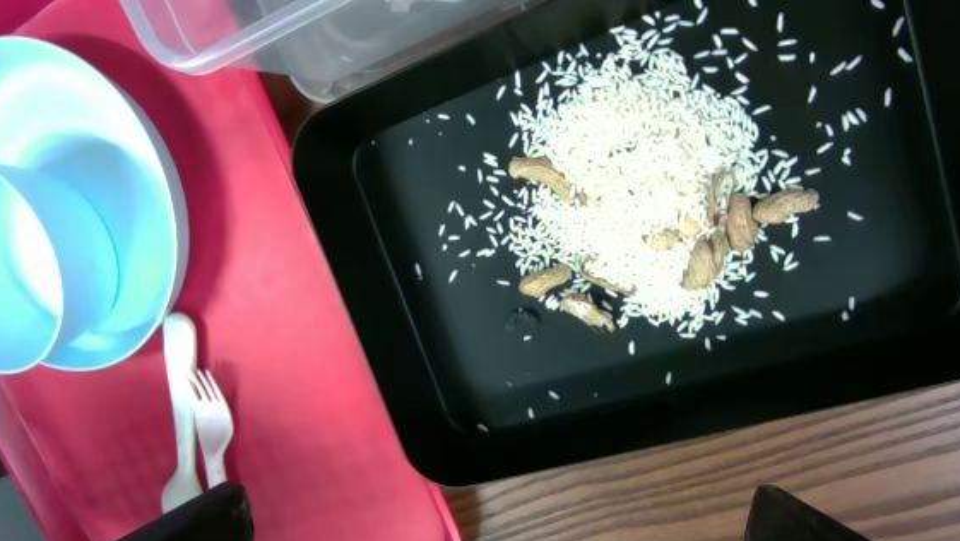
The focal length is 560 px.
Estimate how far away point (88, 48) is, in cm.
30.1
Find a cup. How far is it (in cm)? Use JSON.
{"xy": [36, 264], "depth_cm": 34.1}
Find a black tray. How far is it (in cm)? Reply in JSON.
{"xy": [942, 264], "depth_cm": 23.1}
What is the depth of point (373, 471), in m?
0.320
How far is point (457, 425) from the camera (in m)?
0.300
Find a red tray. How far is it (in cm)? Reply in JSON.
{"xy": [356, 531], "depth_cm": 33.2}
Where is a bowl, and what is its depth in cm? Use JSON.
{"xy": [48, 120], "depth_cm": 31.3}
